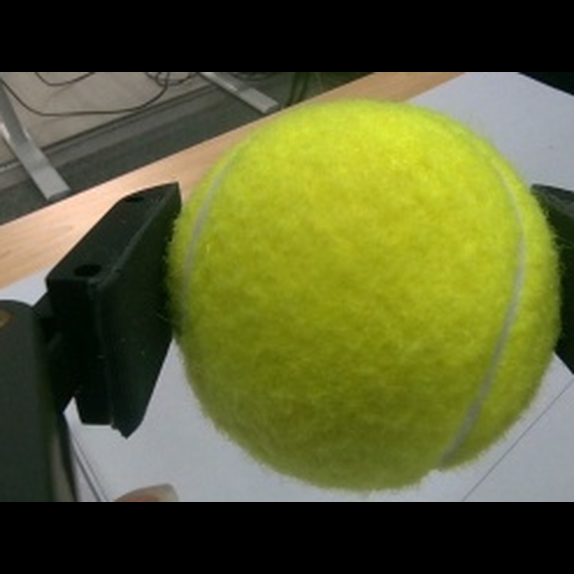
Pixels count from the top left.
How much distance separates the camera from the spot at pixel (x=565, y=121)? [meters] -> 0.50
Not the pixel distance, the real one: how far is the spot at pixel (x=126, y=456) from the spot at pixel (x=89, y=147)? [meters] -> 1.77
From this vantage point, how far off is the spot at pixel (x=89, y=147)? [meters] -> 1.82
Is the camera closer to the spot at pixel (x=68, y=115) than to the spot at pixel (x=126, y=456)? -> Nope.
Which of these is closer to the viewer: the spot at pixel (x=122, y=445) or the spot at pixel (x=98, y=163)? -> spot at pixel (x=122, y=445)
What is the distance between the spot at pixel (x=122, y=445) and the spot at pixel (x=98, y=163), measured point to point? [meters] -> 1.65
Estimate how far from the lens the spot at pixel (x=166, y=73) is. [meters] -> 2.22
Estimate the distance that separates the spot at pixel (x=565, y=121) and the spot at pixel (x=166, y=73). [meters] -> 2.06
